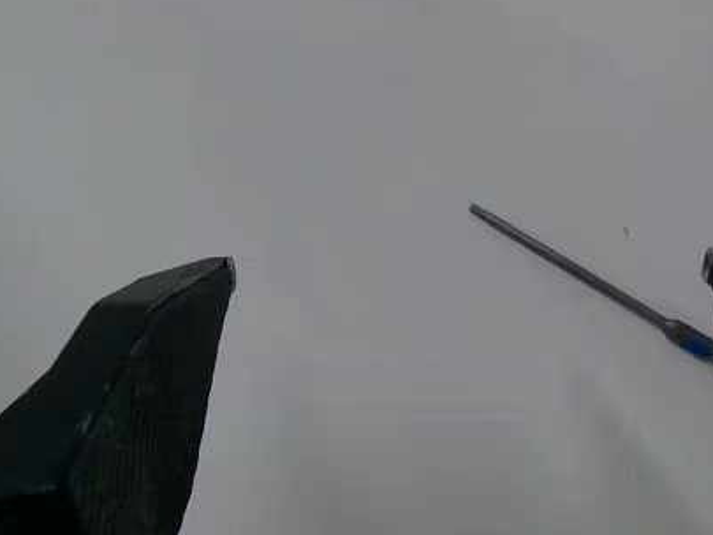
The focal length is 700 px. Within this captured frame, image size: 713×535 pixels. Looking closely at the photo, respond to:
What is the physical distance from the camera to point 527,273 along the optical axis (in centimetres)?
20.7

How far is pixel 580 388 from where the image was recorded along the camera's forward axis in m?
0.191

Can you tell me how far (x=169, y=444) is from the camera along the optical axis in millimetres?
79

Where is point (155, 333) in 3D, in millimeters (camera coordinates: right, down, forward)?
(-21, 7, 76)

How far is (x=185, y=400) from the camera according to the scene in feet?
0.277

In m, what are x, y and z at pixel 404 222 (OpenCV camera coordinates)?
(0.015, -0.014, 0.209)

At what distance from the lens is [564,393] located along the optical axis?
190 mm

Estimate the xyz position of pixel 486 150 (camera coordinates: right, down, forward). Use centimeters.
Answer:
(4.3, -3.8, 22.2)

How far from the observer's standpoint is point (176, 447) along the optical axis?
8.1 cm

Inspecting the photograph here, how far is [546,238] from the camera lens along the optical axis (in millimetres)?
212

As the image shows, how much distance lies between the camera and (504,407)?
0.186 m

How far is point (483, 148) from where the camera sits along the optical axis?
22.2 centimetres

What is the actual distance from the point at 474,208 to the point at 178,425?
14.6 cm
